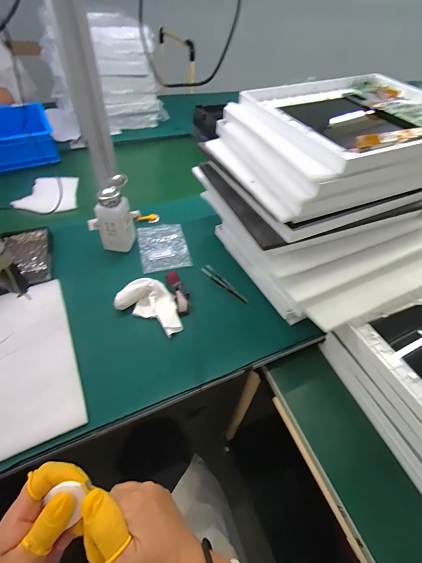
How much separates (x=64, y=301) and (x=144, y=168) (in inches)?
29.60

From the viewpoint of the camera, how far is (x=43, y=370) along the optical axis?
0.40 meters

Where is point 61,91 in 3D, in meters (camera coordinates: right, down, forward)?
(-0.436, -0.554, 0.812)

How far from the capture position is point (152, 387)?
1.371ft

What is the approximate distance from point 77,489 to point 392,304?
1.623 ft

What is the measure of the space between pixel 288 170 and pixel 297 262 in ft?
0.43

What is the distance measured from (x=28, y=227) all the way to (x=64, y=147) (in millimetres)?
425

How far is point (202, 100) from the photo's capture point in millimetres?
1002

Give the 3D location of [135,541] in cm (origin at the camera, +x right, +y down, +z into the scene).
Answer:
(-6.1, 20.8, 22.3)

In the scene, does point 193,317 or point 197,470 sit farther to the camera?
point 197,470

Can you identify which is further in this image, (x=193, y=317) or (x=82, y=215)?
(x=82, y=215)

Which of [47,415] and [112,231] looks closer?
[47,415]

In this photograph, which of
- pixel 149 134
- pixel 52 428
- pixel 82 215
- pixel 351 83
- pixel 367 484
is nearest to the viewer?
pixel 52 428

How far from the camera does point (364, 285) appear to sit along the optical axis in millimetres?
441

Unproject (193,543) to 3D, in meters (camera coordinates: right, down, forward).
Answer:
(-0.015, 0.232, 0.247)

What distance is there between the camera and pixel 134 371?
427 mm

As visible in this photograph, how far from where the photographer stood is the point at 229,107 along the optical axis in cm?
45.8

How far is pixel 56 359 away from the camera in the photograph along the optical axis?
0.41m

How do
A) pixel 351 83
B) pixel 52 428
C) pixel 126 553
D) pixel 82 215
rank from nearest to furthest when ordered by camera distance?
pixel 126 553
pixel 52 428
pixel 351 83
pixel 82 215

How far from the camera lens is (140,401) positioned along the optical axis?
15.94 inches

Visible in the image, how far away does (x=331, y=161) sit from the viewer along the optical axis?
32.5 centimetres

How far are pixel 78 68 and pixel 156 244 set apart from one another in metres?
0.31

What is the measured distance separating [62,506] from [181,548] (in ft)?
0.35
